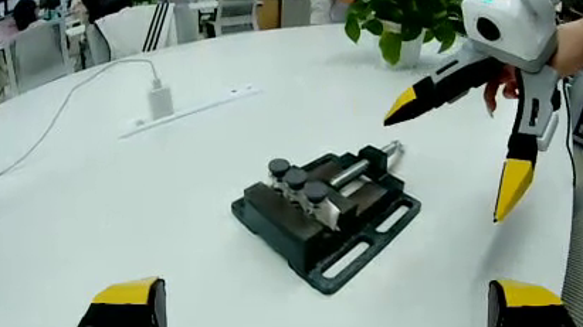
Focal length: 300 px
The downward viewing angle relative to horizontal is 34 degrees.
